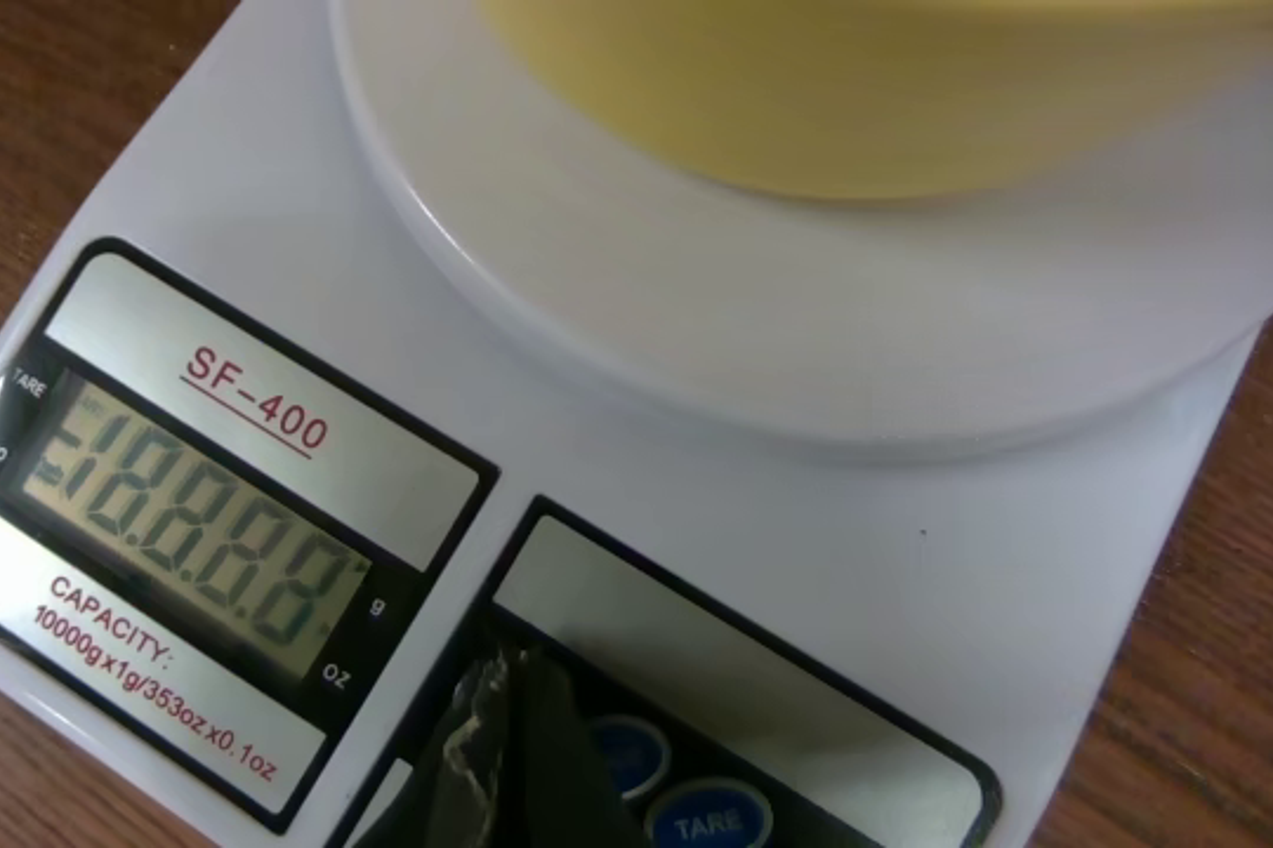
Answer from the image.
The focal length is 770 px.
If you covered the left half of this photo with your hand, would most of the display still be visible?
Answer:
No.
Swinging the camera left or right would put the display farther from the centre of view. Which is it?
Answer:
Right.
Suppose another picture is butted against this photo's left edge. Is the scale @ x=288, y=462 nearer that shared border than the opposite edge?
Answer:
Yes.
